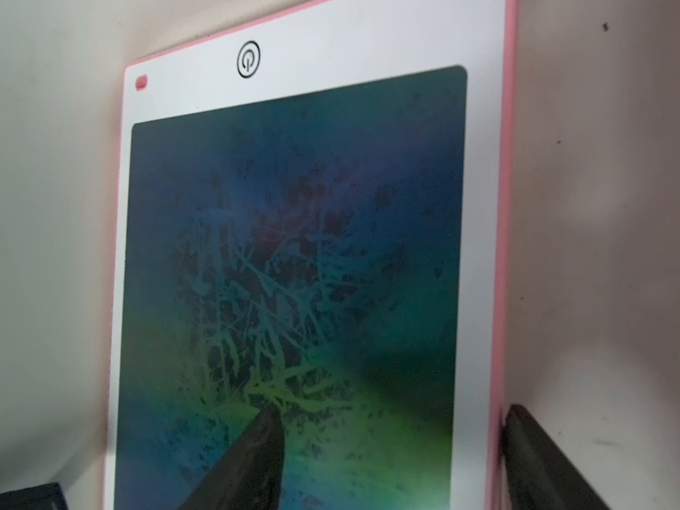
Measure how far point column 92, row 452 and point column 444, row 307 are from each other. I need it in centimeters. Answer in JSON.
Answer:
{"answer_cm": 19.3}
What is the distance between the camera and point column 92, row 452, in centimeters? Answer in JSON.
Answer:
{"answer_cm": 20.5}
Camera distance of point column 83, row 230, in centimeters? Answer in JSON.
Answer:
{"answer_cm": 19.2}
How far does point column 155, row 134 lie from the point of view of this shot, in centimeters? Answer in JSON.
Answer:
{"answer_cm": 17.0}
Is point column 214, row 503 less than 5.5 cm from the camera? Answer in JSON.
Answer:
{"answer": false}
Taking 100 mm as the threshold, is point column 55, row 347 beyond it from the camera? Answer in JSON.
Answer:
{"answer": true}
